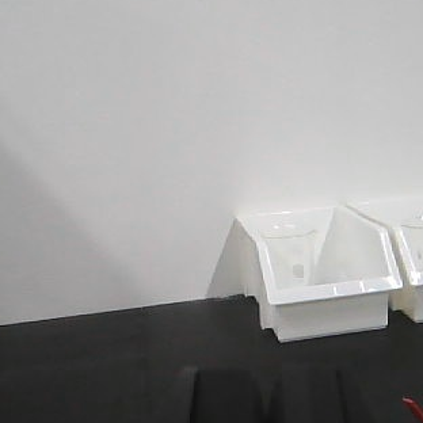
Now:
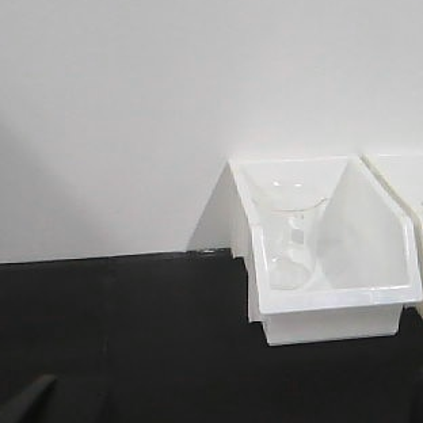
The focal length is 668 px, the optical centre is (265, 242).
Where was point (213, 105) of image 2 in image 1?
[220, 170]
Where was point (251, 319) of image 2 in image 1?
[264, 327]
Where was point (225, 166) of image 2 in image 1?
[233, 221]
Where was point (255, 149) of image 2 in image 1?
[257, 205]
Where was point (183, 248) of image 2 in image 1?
[203, 296]
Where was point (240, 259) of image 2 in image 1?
[251, 297]
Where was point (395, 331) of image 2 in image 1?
[385, 324]
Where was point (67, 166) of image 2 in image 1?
[104, 228]
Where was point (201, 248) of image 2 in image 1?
[218, 295]
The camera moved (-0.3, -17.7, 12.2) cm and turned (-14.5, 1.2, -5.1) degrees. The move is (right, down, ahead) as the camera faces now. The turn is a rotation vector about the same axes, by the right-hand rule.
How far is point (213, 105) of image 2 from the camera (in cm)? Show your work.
Match in image 1: (220, 170)
Lens distortion: small
Corrected for the turn = (220, 170) rotated by (14.5, -1.2, 5.1) degrees = (217, -15)
Disparity in y = -15 - 105 = -120 px
Pixels from centre = -15 - 242 = -257 px
Depth = (focal length * move down - pixels from centre * move ahead) / disparity = (668 * (-17.7) - (-257) * 12.2) / (-120) = (-11823.6 - (-3135.4)) / (-120) = -8688.2 / (-120) = 72.4 cm
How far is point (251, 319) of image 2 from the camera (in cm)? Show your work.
Match in image 1: (264, 327)
Lens distortion: small
Corrected for the turn = (264, 327) rotated by (14.5, -1.2, 5.1) degrees = (250, 156)
Disparity in y = 156 - 319 = -163 px
Pixels from centre = 156 - 242 = -86 px
Depth = (focal length * move down - pixels from centre * move ahead) / disparity = (668 * (-17.7) - (-86) * 12.2) / (-163) = (-11823.6 - (-1049.2)) / (-163) = -10774.4 / (-163) = 66.1 cm
